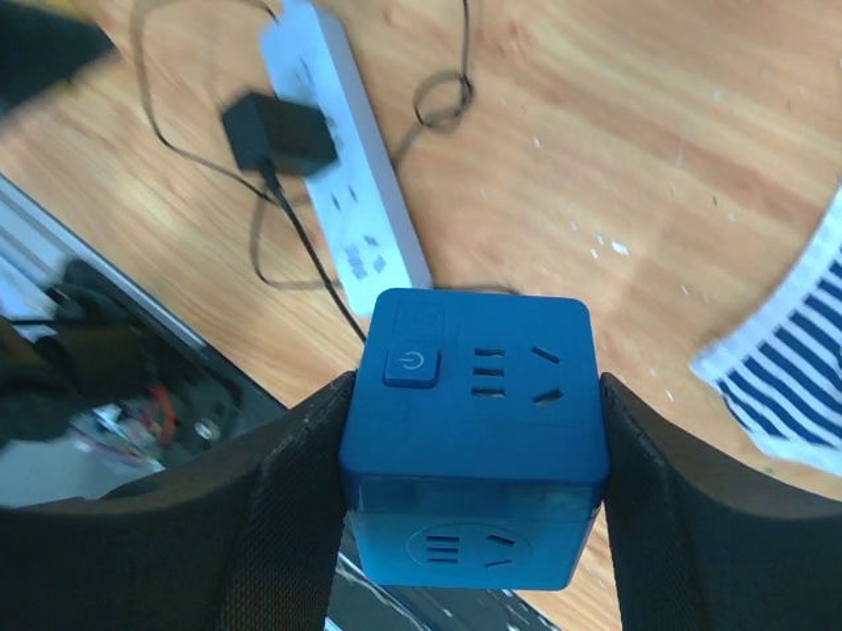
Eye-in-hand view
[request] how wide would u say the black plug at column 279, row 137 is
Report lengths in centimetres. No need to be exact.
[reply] 5 cm
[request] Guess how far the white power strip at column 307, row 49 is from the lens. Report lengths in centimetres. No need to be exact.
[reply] 31 cm
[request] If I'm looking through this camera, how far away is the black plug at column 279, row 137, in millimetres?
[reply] 274 mm
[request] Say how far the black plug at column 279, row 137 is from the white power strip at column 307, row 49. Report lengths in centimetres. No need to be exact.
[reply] 7 cm
